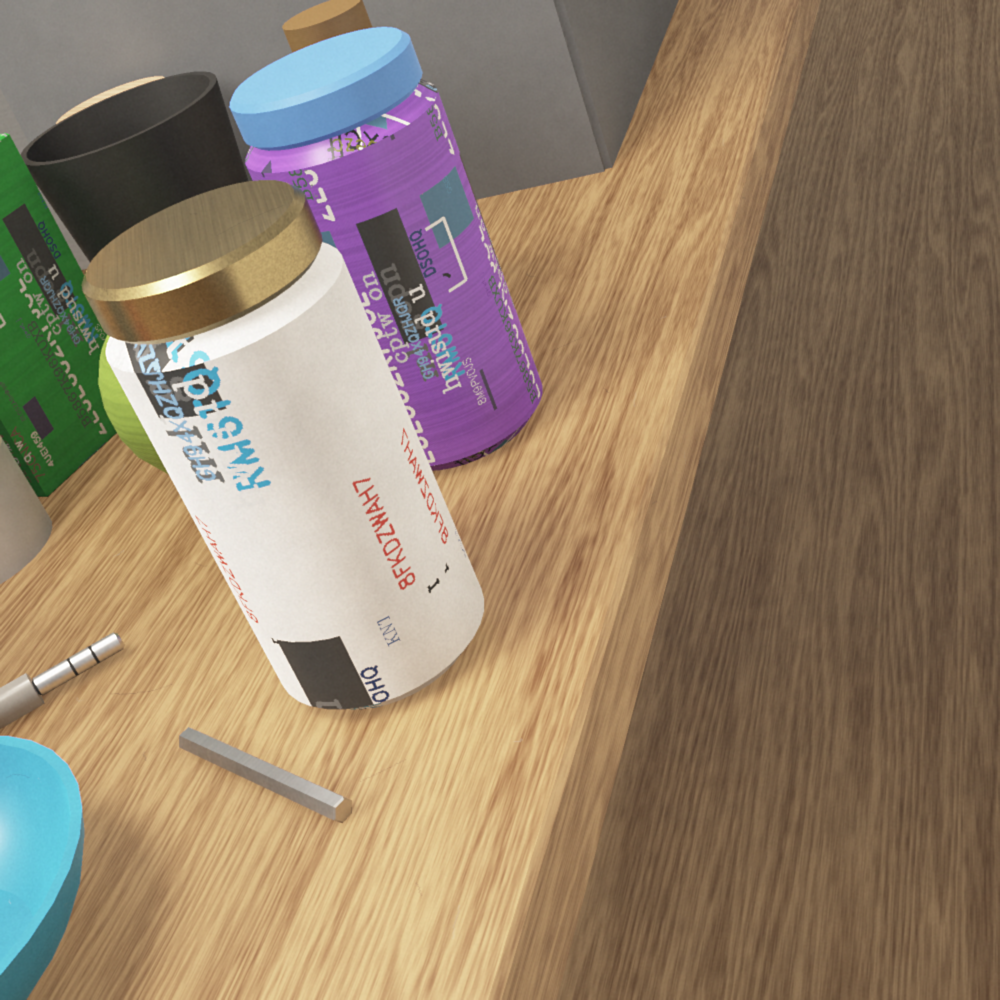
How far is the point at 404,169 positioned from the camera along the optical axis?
42.9cm

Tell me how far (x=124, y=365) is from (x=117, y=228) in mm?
248

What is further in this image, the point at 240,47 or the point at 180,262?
the point at 240,47

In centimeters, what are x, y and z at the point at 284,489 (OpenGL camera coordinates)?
(-5.3, 0.3, -34.7)

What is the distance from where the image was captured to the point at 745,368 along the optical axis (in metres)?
1.974

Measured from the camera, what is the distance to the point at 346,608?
367 mm

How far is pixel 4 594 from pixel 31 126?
1.019 ft

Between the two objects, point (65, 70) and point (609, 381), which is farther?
point (65, 70)

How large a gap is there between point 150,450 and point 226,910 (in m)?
0.203

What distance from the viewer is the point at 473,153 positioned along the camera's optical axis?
26.64 inches

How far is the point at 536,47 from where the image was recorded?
63.9 cm

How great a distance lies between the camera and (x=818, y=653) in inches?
57.50

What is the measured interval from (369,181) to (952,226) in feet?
6.112

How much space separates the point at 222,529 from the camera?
359mm

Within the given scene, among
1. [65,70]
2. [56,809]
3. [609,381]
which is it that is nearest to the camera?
[56,809]

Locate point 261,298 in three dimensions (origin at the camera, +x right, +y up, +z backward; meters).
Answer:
(-0.055, 0.046, -0.328)

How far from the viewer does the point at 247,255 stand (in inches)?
12.70
